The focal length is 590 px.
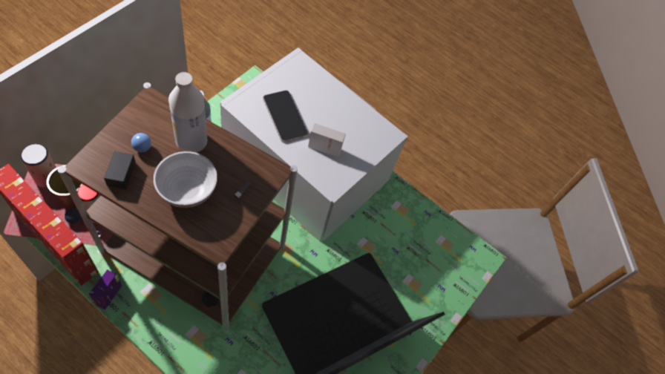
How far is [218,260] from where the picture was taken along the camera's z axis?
1.130 m

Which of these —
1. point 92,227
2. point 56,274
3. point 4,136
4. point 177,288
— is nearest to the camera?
point 92,227

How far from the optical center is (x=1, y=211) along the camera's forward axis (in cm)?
194.1

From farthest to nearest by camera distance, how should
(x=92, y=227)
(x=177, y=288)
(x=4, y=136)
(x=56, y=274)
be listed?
(x=56, y=274)
(x=4, y=136)
(x=177, y=288)
(x=92, y=227)

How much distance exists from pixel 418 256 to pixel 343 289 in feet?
0.804

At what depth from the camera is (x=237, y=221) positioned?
3.862 feet

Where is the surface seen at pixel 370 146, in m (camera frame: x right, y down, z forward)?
(0.100, -0.106, 1.528)

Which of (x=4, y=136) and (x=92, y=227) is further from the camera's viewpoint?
(x=4, y=136)

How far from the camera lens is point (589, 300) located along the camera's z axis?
81.16 inches

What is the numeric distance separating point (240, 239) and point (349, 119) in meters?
0.544

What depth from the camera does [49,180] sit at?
1509 mm

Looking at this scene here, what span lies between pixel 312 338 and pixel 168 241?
0.435 m

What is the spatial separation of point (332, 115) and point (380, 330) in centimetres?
57.8

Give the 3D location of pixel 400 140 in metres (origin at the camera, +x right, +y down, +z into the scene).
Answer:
(0.180, -0.123, 1.550)

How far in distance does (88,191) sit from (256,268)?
1.521 feet

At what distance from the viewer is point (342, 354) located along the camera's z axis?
1.472m

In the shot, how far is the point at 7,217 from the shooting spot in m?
1.984

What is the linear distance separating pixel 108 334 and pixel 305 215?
122.2 centimetres

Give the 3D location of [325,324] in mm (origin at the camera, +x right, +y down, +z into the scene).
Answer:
(-18, 353, 1502)

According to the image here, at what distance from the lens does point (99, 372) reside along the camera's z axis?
7.423ft

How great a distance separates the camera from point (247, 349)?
145.7 centimetres

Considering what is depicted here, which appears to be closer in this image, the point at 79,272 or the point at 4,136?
the point at 79,272

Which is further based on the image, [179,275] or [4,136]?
[4,136]
